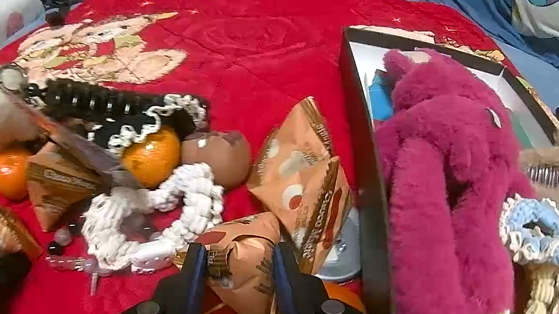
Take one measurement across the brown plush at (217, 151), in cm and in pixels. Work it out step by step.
True size: about 4.2 cm
Opposite edges: (189, 136), (250, 170)
Size in the image = sqrt((250 - 189)^2 + (170 - 136)^2) = 70 px
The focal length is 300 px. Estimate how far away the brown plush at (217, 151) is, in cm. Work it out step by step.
Depth = focal length * true size / size in the image = 300 * 4.2 / 70 = 18.0 cm
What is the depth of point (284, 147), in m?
0.162
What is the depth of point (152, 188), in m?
0.167
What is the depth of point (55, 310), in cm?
12.4
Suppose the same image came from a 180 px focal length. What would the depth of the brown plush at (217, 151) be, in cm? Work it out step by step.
Depth = focal length * true size / size in the image = 180 * 4.2 / 70 = 10.8 cm
